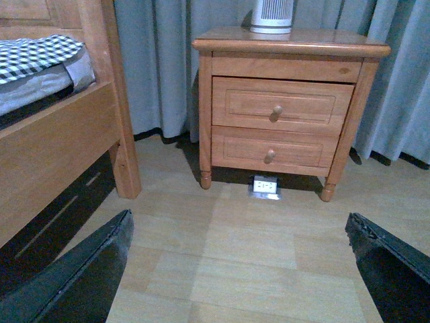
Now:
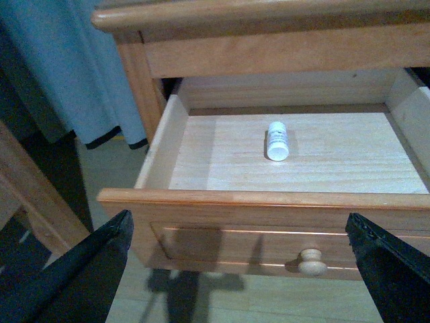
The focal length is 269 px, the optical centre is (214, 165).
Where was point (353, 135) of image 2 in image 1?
hidden
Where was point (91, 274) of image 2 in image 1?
on the gripper
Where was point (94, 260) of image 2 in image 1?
on the gripper
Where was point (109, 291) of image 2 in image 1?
on the gripper
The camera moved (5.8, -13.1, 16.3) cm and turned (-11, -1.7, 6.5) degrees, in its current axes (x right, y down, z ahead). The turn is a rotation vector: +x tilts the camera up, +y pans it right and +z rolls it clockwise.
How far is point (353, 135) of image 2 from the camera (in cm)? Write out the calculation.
Match in image 1: hidden, so can't triangulate
Estimated depth ≈ 39.3 cm
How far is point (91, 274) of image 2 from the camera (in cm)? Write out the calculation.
Match in image 1: it moves with the camera, so can't triangulate
Estimated depth ≈ 7.3 cm
